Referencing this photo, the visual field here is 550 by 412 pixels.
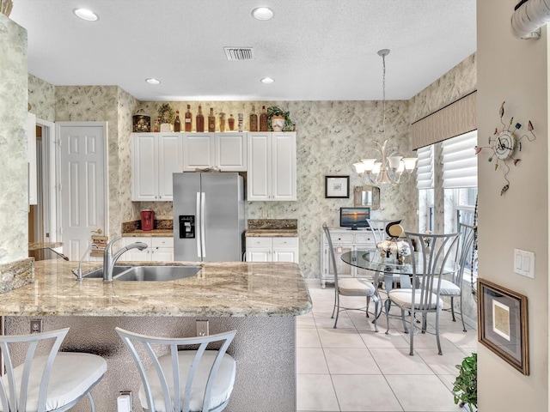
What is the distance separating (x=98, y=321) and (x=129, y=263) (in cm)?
73

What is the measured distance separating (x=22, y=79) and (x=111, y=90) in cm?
279

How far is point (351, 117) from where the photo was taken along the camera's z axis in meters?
5.17

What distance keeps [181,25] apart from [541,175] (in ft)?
9.18

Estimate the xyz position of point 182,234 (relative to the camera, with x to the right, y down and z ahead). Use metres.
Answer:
(-1.19, 0.37, 4.39)

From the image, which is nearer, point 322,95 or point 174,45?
point 174,45

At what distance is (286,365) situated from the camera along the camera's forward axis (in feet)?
5.58

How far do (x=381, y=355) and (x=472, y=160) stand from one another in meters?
2.16

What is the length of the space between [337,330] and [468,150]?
232 centimetres

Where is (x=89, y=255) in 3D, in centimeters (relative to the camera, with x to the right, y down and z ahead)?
(-245, 65, 450)

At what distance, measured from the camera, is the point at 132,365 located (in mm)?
1727

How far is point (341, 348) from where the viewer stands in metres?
3.01

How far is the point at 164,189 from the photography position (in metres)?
4.88

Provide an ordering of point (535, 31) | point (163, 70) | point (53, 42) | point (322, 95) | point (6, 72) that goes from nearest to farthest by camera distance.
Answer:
point (535, 31)
point (6, 72)
point (53, 42)
point (163, 70)
point (322, 95)

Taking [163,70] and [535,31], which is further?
[163,70]

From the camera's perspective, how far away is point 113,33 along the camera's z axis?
3.03 m

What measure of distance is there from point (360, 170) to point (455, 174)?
1217 millimetres

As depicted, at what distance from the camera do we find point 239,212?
445cm

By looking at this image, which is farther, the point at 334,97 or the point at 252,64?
the point at 334,97

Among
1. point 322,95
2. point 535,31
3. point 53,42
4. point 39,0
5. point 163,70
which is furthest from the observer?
point 322,95

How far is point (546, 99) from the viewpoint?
1.22 m

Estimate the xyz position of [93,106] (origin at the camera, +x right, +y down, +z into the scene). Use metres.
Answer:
(-2.38, -1.30, 4.46)

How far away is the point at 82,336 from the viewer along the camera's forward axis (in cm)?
171
